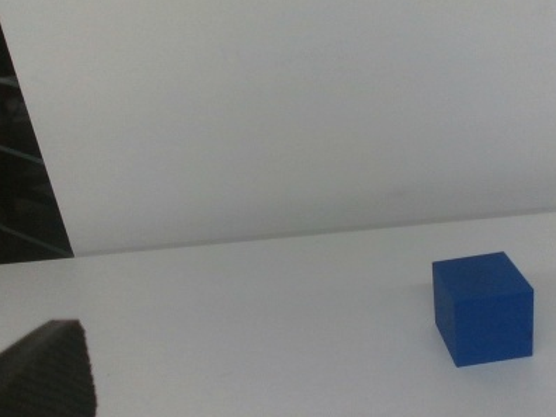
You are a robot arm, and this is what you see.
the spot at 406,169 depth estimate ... 59.7 centimeters
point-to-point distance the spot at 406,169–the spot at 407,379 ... 25.3 centimeters
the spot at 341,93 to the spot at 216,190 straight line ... 15.1 centimeters
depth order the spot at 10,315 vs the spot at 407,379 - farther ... the spot at 10,315
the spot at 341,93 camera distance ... 57.2 centimeters
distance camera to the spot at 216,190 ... 61.5 centimeters
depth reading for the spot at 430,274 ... 49.9 centimeters
